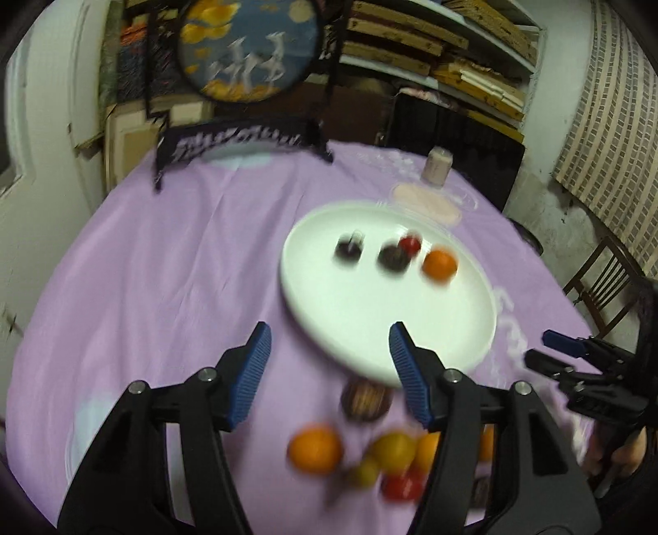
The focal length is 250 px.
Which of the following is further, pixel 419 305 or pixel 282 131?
pixel 282 131

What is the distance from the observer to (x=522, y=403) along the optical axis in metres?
0.05

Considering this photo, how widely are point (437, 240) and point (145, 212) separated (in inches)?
17.62

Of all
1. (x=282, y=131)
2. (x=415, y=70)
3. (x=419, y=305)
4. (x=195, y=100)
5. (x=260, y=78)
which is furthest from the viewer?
(x=415, y=70)

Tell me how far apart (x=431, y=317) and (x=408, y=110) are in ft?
3.78

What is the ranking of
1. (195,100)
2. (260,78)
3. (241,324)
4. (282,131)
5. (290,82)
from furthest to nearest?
(195,100) > (282,131) > (290,82) > (260,78) > (241,324)

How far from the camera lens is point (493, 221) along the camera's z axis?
492 mm

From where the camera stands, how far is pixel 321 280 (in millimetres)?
271

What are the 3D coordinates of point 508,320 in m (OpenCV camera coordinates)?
(0.253, 0.083, 0.282)

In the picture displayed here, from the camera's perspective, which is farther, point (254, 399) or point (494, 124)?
point (494, 124)

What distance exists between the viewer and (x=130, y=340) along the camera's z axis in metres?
0.17

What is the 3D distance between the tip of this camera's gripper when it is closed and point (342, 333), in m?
0.10

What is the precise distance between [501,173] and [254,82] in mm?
1556

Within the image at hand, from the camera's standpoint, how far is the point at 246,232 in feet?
1.03

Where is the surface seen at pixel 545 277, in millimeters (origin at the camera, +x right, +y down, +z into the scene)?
(440, 34, 371)

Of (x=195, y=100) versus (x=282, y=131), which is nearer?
(x=282, y=131)

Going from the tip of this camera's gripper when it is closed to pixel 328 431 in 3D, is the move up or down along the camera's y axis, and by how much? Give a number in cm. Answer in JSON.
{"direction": "down", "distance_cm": 8.2}

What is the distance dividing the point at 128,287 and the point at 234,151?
1.270 ft

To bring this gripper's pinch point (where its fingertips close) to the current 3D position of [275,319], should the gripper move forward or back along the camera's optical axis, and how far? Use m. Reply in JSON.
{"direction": "forward", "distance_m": 0.095}

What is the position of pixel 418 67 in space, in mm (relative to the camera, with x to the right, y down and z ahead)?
(461, -994, 951)

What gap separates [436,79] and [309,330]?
1.44 metres

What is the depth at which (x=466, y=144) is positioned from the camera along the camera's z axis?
116.9cm

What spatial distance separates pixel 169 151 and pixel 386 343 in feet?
1.64

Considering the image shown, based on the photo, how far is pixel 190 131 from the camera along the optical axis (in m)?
0.39

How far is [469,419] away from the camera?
5.2 cm

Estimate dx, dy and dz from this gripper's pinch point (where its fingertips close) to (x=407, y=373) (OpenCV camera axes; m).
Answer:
(0.031, 0.009, -0.043)

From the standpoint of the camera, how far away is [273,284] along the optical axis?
246mm
